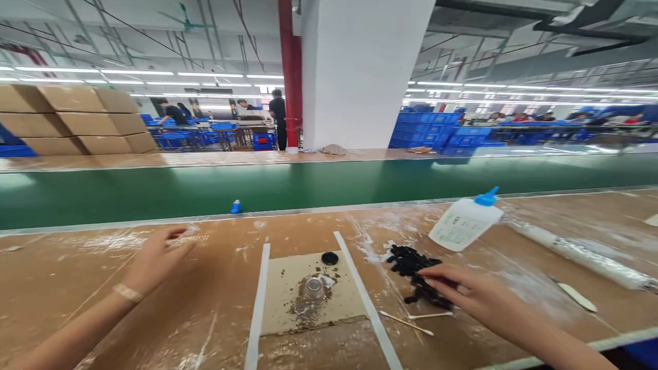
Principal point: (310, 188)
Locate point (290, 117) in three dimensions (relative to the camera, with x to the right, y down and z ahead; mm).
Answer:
(-217, -1025, 1798)

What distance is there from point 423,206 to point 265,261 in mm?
546

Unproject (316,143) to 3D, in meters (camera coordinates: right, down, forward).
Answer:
(0.049, -0.486, 1.352)

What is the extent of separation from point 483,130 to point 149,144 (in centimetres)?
364.9

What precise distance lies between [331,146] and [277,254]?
3.758 feet

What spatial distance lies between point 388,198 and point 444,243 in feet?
4.62

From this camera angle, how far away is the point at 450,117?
5.218ft

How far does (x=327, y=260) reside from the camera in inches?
13.69

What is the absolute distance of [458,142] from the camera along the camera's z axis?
188.1 centimetres

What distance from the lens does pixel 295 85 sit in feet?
5.45

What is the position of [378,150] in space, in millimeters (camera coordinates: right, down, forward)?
(585, -428, 1415)

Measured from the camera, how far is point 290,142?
6.452ft

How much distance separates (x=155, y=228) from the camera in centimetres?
45.6

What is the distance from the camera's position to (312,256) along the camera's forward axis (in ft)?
1.17

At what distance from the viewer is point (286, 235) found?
0.42 meters

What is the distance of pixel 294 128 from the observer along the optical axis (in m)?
1.85
